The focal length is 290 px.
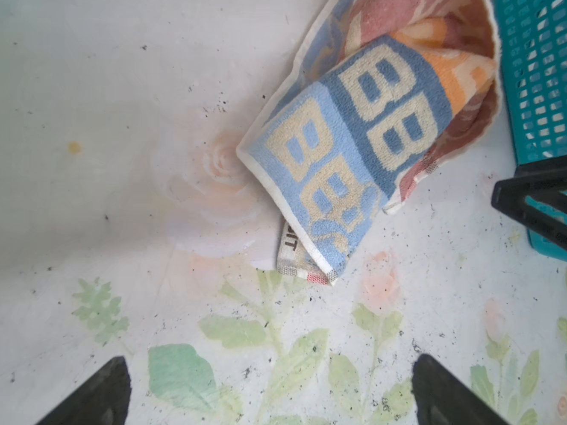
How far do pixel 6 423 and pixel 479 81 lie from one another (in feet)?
1.036

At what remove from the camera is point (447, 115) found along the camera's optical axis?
0.191m

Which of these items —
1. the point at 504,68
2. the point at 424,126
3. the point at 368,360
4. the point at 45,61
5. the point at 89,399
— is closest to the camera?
the point at 89,399

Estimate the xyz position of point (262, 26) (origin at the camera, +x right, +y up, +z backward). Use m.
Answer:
(-0.016, 0.126, -0.206)

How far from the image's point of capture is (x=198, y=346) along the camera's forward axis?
175 mm

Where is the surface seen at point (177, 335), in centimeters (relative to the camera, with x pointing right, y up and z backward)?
(-6.4, -6.8, -17.1)

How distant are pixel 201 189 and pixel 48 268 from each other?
0.088 m

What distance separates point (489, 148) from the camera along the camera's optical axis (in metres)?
0.317

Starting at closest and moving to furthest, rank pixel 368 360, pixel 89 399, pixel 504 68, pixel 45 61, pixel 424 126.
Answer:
pixel 89 399
pixel 45 61
pixel 424 126
pixel 368 360
pixel 504 68

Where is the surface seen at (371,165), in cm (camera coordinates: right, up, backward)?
(6.0, 3.1, -19.9)

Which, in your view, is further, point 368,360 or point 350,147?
point 368,360

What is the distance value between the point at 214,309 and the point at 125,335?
0.166 feet

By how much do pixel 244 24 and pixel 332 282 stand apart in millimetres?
179

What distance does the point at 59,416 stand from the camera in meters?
0.068

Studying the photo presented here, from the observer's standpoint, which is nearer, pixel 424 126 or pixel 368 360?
pixel 424 126

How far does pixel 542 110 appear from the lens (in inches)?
11.85

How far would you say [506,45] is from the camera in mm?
319

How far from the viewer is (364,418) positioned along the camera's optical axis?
227mm

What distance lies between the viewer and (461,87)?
0.609ft

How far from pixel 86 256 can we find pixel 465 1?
0.272 meters

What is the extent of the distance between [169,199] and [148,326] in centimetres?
7.0

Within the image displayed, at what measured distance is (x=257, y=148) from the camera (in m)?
0.169

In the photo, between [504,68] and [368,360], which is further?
[504,68]
